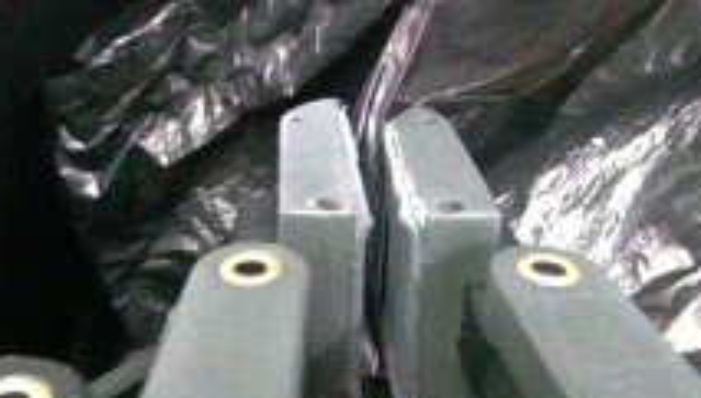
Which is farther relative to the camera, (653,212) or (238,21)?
(238,21)

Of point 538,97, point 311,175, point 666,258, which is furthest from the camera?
point 538,97

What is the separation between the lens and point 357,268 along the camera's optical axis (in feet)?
0.302

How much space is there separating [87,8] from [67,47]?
0.015 metres

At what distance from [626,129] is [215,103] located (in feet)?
0.411

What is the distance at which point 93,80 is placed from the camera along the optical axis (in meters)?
0.227

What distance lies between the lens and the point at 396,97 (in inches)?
5.77

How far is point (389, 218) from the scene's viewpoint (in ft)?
0.332

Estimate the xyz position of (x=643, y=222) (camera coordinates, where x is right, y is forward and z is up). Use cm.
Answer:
(5.4, 13.5, -0.4)

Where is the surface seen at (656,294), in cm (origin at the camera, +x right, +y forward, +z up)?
(5.4, 13.0, -1.7)

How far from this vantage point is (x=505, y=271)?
0.080 metres

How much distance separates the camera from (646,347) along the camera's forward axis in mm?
68

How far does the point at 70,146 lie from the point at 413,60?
134mm

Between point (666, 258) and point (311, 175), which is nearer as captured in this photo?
point (311, 175)

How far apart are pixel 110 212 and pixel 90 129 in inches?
1.10

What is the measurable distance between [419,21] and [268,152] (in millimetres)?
86

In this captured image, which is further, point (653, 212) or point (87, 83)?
point (87, 83)

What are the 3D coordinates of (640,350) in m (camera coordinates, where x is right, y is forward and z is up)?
(0.027, 0.068, -0.014)

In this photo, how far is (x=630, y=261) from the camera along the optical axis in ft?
0.430

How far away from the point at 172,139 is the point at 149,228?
31mm

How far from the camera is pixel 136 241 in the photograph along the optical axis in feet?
0.766

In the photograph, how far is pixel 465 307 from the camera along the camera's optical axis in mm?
90

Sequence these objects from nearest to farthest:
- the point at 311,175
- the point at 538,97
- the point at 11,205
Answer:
the point at 311,175, the point at 538,97, the point at 11,205
